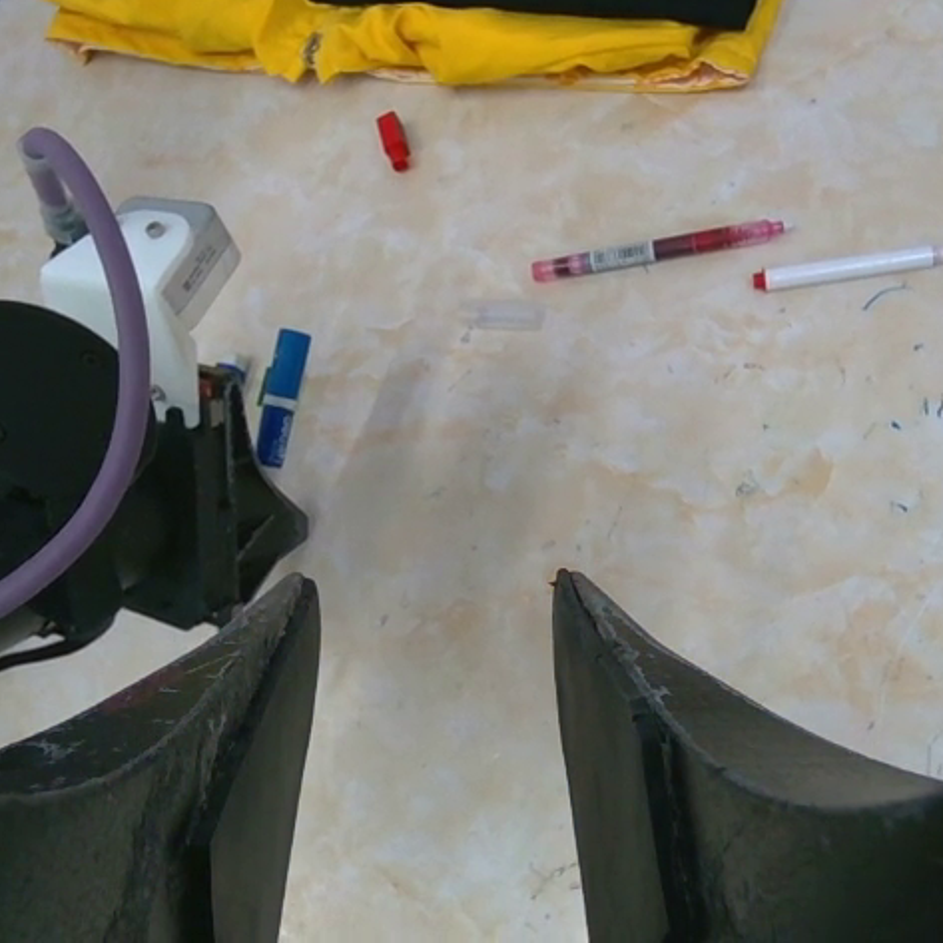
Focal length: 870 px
How far sideways must you move the gripper to be aligned with the red cap seen at <391, 130> (mm)?
left 32 mm

The red cap seen at <391, 130>: still ahead of the fingertips after they advance 200 mm in the direction they face? True or false?
true

